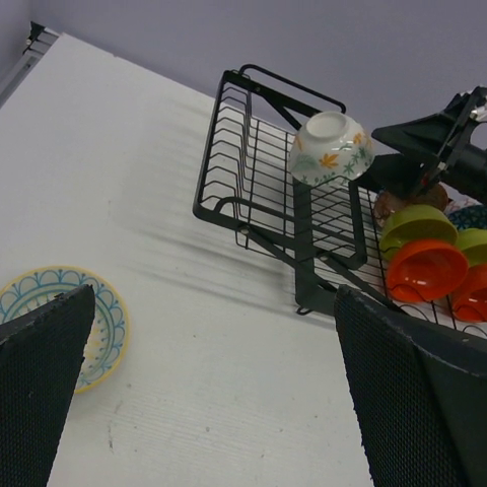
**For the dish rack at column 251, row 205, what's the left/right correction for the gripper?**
right: 1.2 inches

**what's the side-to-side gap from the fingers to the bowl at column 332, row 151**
right: 5.4 inches

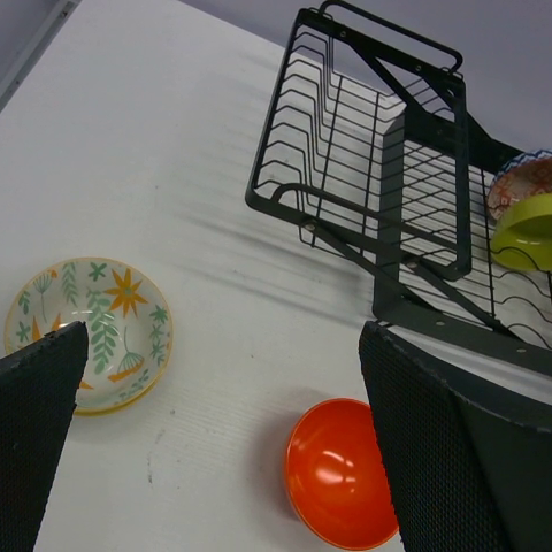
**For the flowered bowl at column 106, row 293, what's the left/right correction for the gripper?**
left: 4.2 inches

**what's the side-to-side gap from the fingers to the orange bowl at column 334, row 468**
right: 3.4 inches

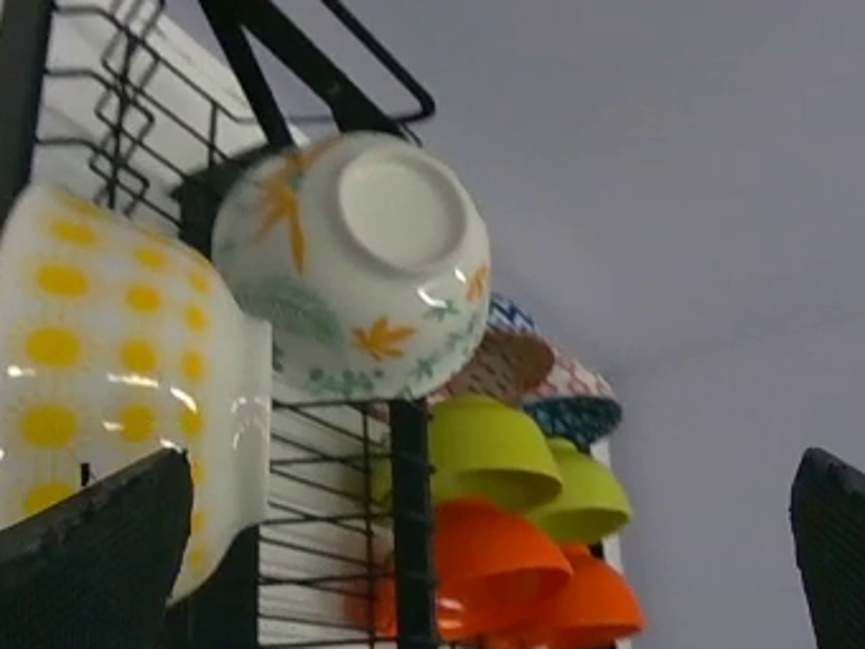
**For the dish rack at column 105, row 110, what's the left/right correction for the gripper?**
left: 7.6 inches

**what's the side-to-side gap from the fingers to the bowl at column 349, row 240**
left: 2.3 inches

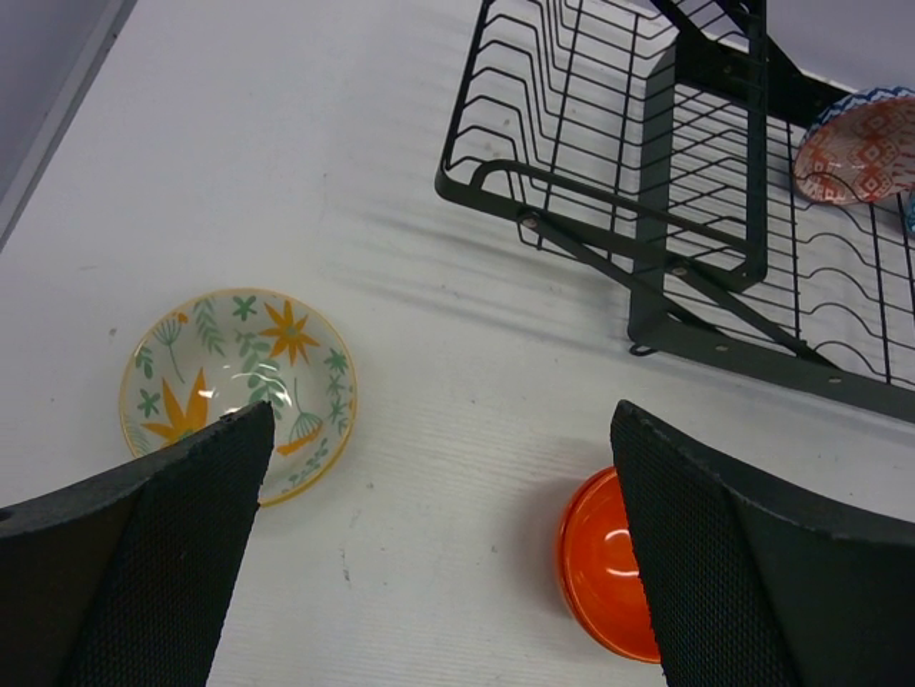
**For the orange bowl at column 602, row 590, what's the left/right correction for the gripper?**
right: 3.7 inches

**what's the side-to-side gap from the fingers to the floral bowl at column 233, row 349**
left: 5.3 inches

